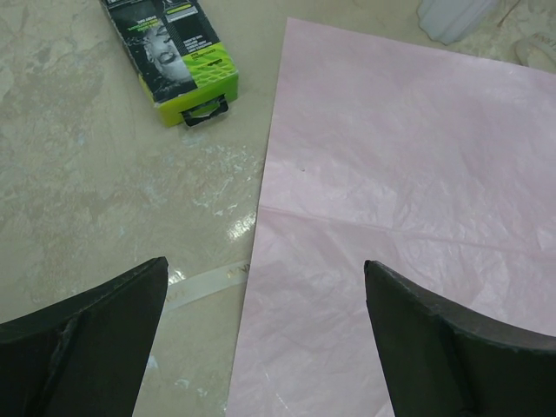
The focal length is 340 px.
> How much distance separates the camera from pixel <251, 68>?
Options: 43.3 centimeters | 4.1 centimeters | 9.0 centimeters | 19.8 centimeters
43.3 centimeters
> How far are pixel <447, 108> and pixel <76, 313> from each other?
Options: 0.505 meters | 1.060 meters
0.505 meters
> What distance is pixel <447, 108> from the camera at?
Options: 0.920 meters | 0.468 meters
0.468 meters
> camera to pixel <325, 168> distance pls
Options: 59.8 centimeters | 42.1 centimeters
42.1 centimeters
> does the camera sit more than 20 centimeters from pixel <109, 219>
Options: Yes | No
Yes
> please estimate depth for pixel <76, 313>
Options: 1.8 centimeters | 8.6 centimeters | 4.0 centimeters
8.6 centimeters
